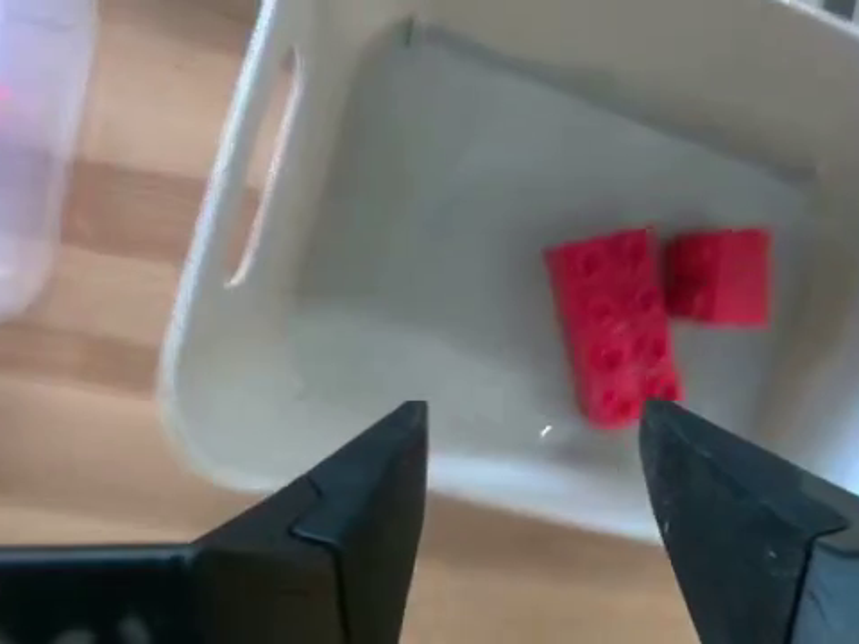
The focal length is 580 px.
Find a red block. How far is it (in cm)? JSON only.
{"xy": [718, 265], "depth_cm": 19.0}
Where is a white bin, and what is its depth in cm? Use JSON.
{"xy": [493, 115], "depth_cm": 20.5}
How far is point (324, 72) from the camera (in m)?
0.175
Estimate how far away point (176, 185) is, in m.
0.191
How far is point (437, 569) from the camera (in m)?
0.215
